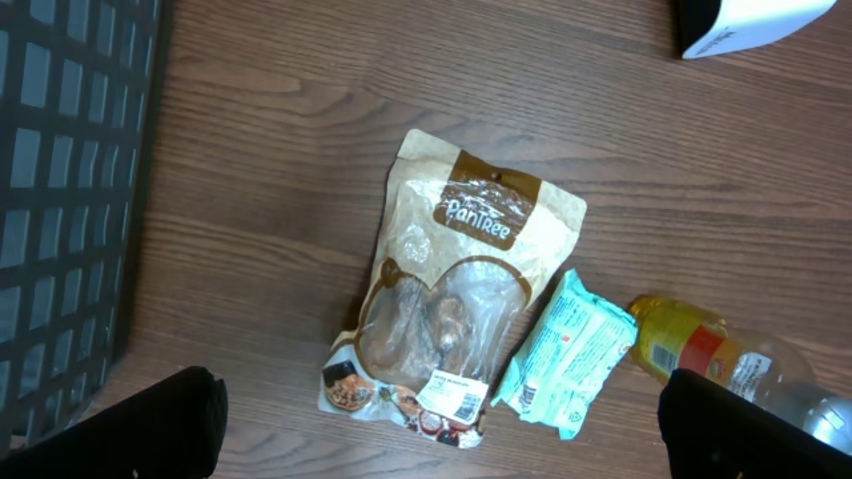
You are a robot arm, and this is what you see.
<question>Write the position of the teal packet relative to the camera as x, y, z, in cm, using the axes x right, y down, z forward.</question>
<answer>(11.7, 8.0, 33.6)</answer>
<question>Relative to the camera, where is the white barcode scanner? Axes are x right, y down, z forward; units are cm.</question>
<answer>(20.5, -14.8, 29.4)</answer>
